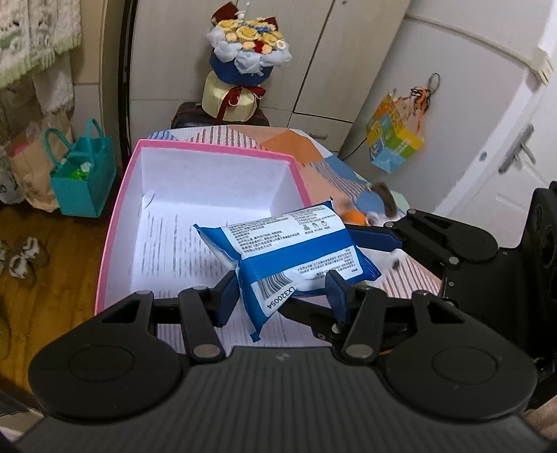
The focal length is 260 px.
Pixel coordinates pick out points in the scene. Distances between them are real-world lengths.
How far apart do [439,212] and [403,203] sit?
326mm

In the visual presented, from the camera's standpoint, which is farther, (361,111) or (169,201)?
(361,111)

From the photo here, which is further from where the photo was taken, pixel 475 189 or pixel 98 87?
pixel 98 87

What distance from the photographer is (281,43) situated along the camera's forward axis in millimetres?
649

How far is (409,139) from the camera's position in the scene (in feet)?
2.585

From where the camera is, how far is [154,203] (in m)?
0.341

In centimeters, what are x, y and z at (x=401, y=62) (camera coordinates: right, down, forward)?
(53.2, -67.1, 91.9)

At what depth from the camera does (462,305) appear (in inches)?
4.59

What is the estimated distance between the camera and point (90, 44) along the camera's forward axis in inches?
25.52

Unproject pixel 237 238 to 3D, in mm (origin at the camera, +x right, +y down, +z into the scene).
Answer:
(-26, 15, 153)

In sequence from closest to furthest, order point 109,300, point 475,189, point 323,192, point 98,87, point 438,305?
point 438,305, point 109,300, point 323,192, point 475,189, point 98,87

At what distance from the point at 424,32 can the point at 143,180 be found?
115.3 centimetres

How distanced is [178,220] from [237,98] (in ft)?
1.866

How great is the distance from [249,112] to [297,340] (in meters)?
0.747

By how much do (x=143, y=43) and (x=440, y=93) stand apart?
1076mm

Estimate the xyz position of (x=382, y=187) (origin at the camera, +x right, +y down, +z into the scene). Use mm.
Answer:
(151, -40, 368)

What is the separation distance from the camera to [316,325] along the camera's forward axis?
5.39 inches

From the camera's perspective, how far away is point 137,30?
0.627 metres

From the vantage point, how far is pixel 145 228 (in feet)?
1.027

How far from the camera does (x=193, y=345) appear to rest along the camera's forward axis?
0.063 m

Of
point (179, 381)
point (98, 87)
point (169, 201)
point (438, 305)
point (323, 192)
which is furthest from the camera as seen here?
point (98, 87)

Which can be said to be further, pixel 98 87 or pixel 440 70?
pixel 98 87

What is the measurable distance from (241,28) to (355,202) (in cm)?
56.5
